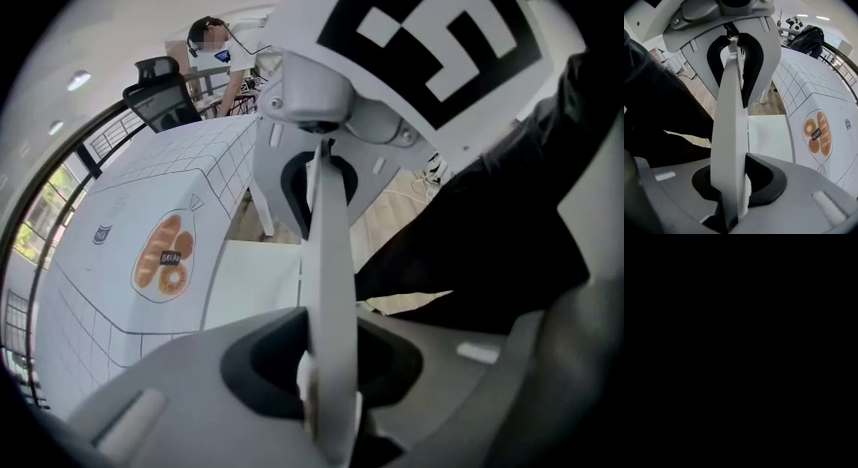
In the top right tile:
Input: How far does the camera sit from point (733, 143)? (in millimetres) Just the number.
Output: 49
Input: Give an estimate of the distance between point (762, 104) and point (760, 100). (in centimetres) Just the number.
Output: 9.0
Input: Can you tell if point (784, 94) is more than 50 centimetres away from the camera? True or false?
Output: false
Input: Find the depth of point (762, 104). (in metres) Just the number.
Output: 1.017
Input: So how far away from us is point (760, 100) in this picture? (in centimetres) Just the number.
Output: 105.3
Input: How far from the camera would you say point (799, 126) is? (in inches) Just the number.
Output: 9.1
